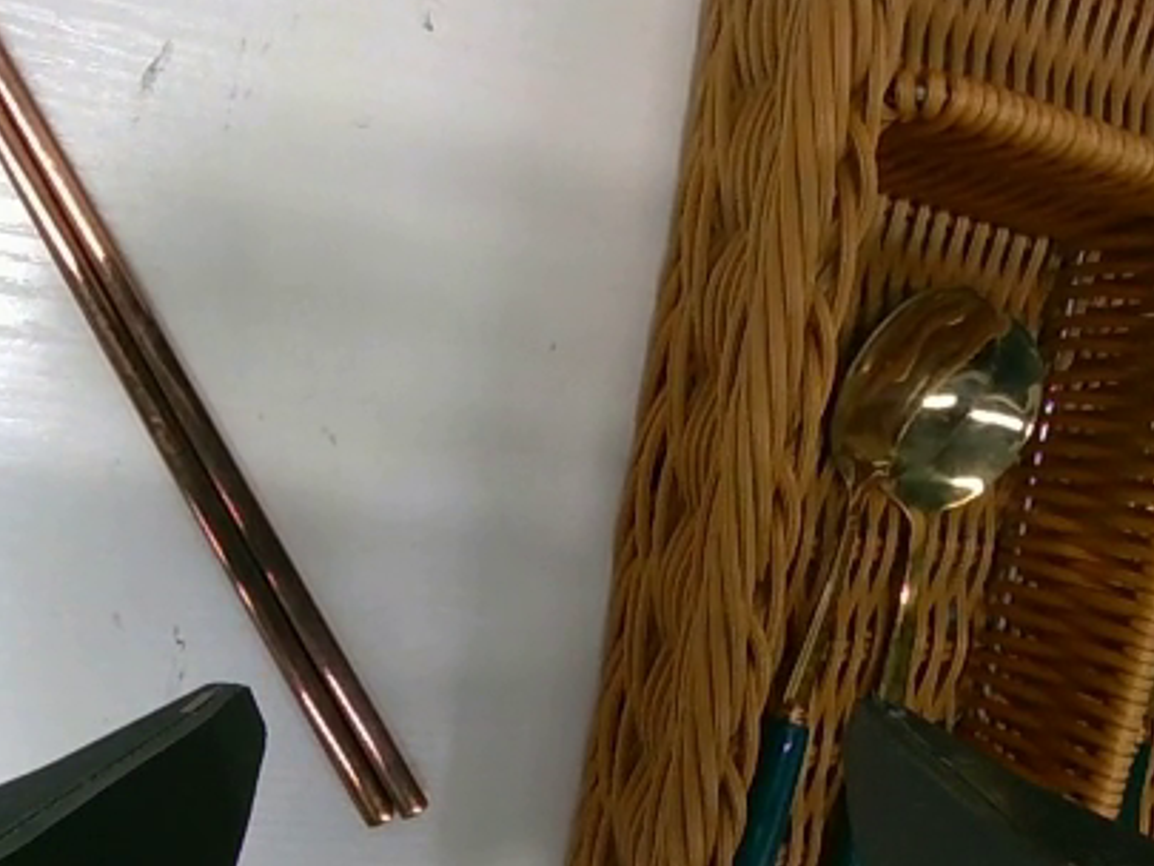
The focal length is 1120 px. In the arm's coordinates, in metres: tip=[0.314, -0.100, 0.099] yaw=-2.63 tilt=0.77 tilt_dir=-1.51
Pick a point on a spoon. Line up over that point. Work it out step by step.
Spoon: pixel (938, 408)
Where the gripper would land: (390, 591)
Error right in the picture ~ 0.106 m
Error up in the picture ~ 0.038 m
Picture right, in the arm's axes = (cos(yaw), sin(yaw)) = (cos(-2.63), sin(-2.63)) = (-0.872, -0.490)
Picture up, in the arm's axes = (-sin(yaw), cos(yaw)) = (0.490, -0.872)
Move = error right * picture right + error up * picture up = 0.106 * (-0.872, -0.490) + 0.038 * (0.490, -0.872) = (-0.074, -0.085) m
Goal = tip + move = (0.314, -0.100) + (-0.074, -0.085) = (0.240, -0.185) m
Length of the move = sqrt((-0.074)**2 + (-0.085)**2) = 0.113 m
Lined up before the move (within 0.02 m)? 0.113 >= 0.02, so no
